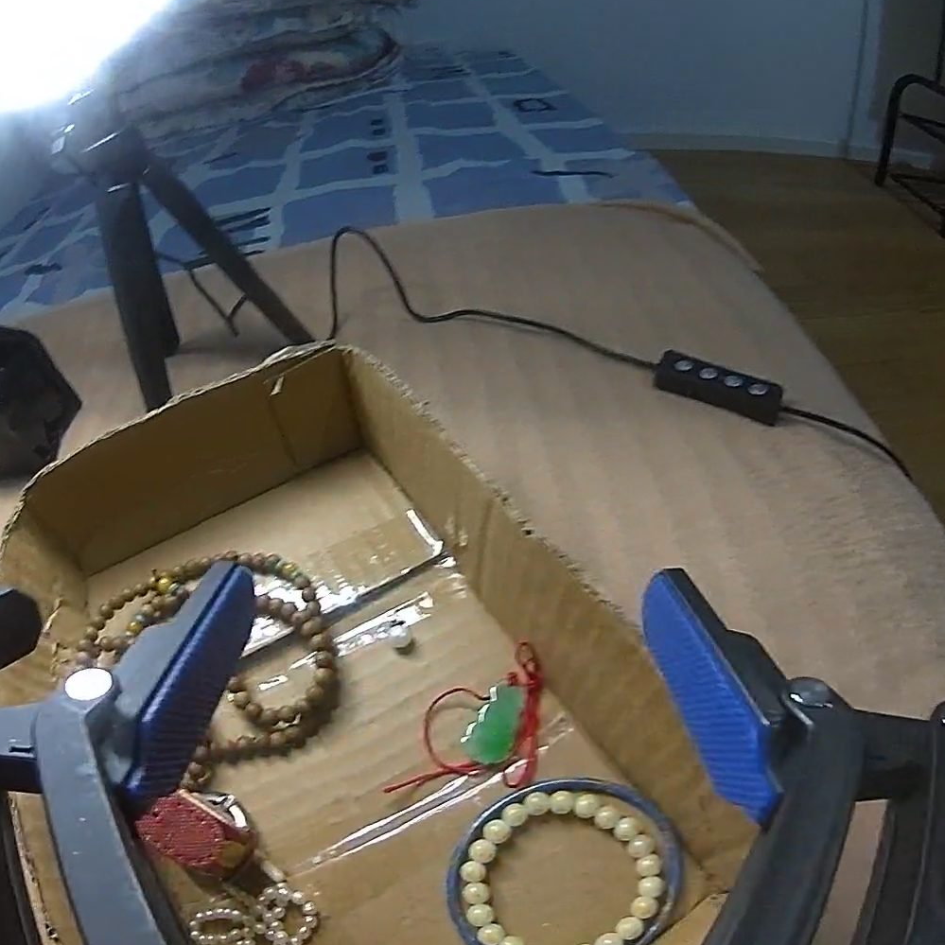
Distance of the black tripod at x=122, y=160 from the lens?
22.4 cm.
